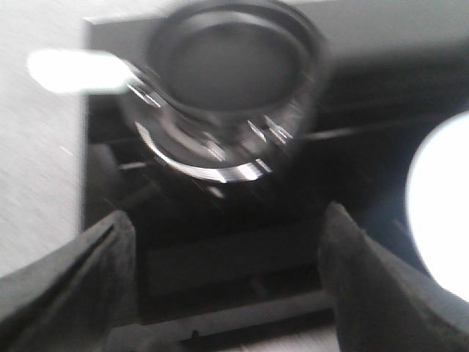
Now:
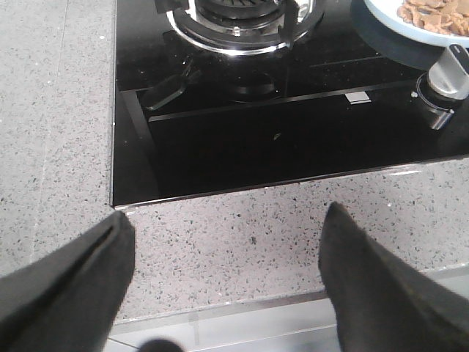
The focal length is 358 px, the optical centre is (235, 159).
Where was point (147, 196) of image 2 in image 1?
out of view
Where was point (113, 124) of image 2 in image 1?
hidden
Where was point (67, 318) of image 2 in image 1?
on the gripper
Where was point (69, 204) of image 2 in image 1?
out of view
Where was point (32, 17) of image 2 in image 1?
out of view
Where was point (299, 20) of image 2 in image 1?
[282, 138]
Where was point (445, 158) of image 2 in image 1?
hidden
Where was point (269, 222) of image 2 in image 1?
out of view
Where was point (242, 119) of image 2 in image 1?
[224, 267]
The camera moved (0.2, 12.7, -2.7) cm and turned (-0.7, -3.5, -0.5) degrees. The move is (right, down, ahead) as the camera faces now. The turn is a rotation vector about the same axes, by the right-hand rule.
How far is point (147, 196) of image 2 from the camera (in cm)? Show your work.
In image 1: out of view, so can't triangulate
Depth by eye ≈ 29.7 cm
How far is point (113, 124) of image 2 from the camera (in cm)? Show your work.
In image 1: hidden, so can't triangulate
Depth by eye ≈ 33.9 cm
